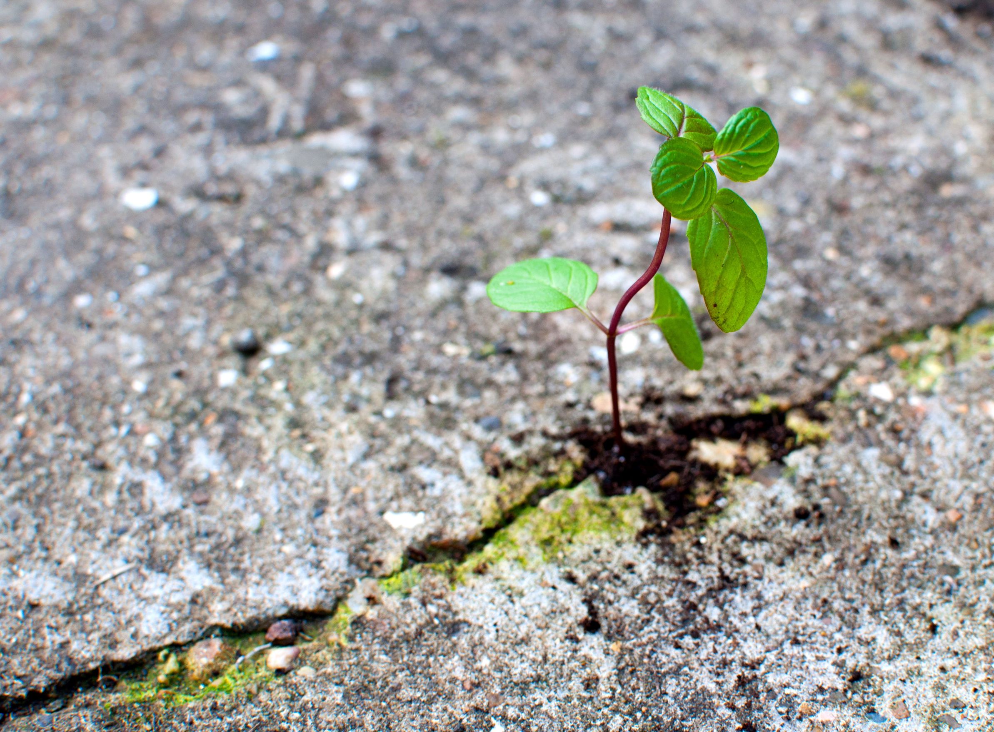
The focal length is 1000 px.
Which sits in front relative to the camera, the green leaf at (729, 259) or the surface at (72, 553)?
the green leaf at (729, 259)
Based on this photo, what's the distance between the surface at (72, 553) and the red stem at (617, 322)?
approximately 12.8 cm
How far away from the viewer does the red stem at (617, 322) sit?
approximately 19.3 cm
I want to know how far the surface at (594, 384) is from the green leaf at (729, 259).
approximately 7.6 cm
